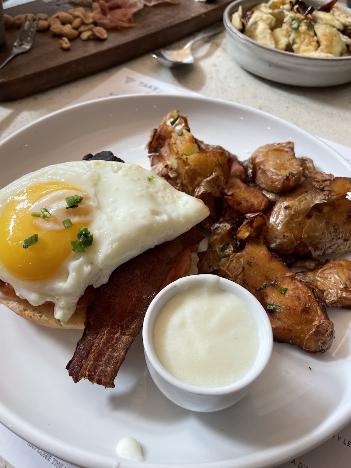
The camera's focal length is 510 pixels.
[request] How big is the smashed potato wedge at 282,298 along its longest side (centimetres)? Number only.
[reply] 6.8
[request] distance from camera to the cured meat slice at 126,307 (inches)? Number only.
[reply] 10.4
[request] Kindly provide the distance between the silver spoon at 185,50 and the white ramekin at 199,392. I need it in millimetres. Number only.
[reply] 380
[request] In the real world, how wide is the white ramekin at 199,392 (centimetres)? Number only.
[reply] 6.1
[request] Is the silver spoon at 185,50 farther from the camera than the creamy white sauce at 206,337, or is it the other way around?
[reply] silver spoon
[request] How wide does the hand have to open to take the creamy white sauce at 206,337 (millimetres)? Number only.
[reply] 48
